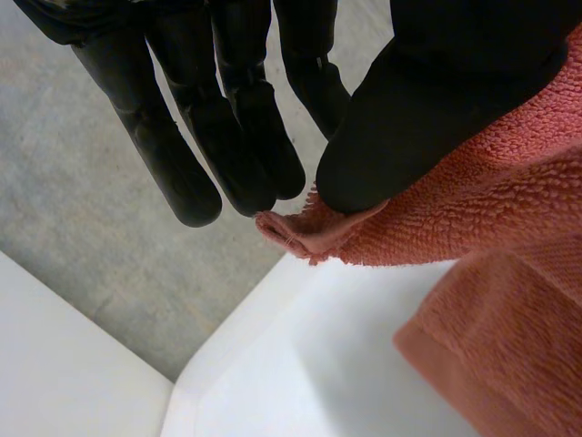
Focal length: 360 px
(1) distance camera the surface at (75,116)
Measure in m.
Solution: 0.448
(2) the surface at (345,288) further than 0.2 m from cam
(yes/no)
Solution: yes
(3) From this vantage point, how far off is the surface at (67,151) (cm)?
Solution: 44.9
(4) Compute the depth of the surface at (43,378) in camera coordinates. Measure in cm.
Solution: 32.4
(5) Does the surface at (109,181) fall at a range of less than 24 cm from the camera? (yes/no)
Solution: no
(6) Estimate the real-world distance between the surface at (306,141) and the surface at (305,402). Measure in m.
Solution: 0.368
